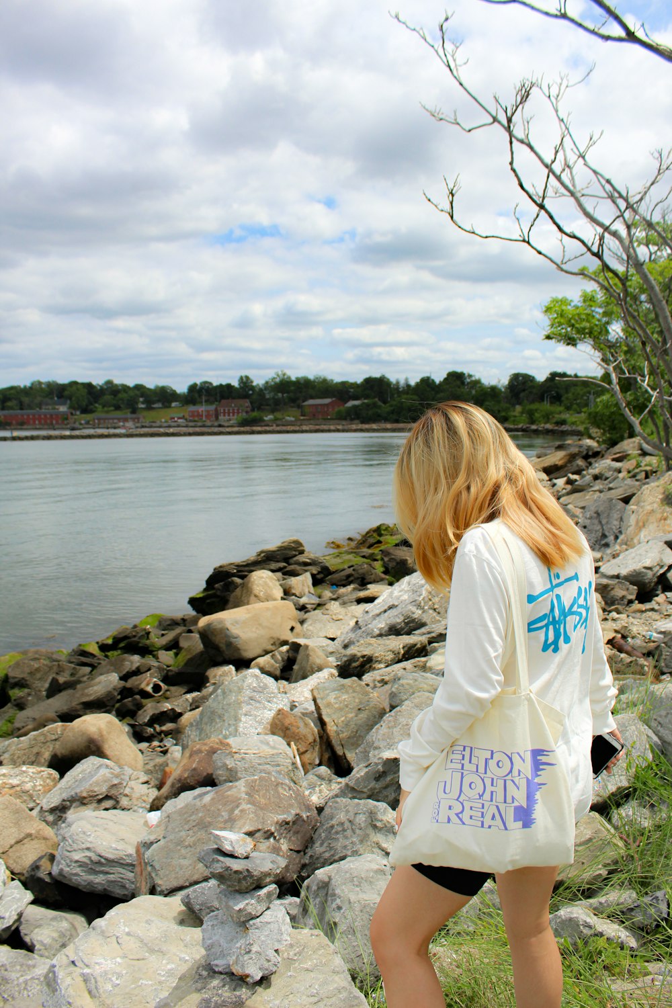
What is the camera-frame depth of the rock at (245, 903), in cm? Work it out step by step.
Opposite edges: (218, 899), (277, 895)
Physical size across the line of sight ≈ 20.1 cm
Size in pixels = √((277 − 218)² + (899 − 895)²) = 59 px
Focal length ≈ 720 px
Distance = focal length × physical size ÷ size in pixels = 720 × 20.1 ÷ 59 = 245.3 cm
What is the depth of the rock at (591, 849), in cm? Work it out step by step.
Opposite edges: (597, 812), (569, 885)
Physical size across the line of sight ≈ 33.5 cm
Size in pixels = √((597 − 569)² + (885 − 812)²) = 78 px
Distance = focal length × physical size ÷ size in pixels = 720 × 33.5 ÷ 78 = 309.2 cm
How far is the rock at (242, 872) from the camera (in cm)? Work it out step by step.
Opposite edges: (198, 857), (286, 865)
Physical size across the line of sight ≈ 29.5 cm
Size in pixels = √((286 − 198)² + (865 − 857)²) = 88 px
Distance = focal length × physical size ÷ size in pixels = 720 × 29.5 ÷ 88 = 241.4 cm
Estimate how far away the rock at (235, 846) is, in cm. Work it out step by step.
Opposite edges: (211, 836), (255, 844)
Physical size across the line of sight ≈ 15.0 cm
Size in pixels = √((255 − 211)² + (844 − 836)²) = 45 px
Distance = focal length × physical size ÷ size in pixels = 720 × 15.0 ÷ 45 = 240.0 cm
